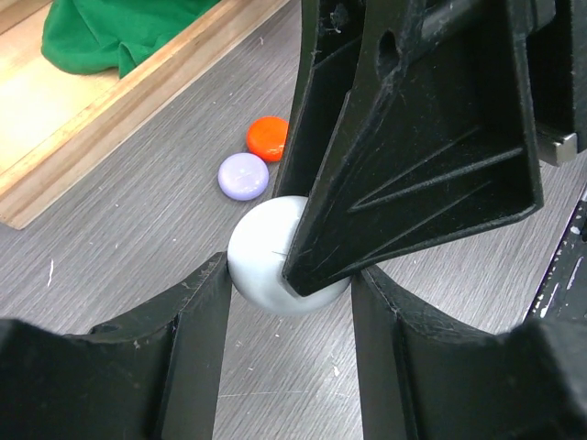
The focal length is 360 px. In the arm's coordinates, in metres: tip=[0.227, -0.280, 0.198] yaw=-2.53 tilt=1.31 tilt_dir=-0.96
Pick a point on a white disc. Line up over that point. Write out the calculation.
White disc: at (261, 237)
Going straight down, the gripper lands at: (288, 262)
Error right in the picture ≈ -0.009 m
Error up in the picture ≈ 0.000 m
Picture right, in the arm's axes = (cos(yaw), sin(yaw)) = (cos(-2.53), sin(-2.53)) = (-0.819, -0.574)
Picture up, in the arm's axes = (-sin(yaw), cos(yaw)) = (0.574, -0.819)
Move = error right · picture right + error up · picture up = -0.009 · (-0.819, -0.574) + 0.000 · (0.574, -0.819) = (0.007, 0.005) m
Target = tip + move = (0.227, -0.280) + (0.007, 0.005) = (0.234, -0.275) m
Distance to move = √(0.007² + 0.005²) = 0.009 m
Lined up before the move (within 0.02 m)? 0.009 < 0.02, so yes
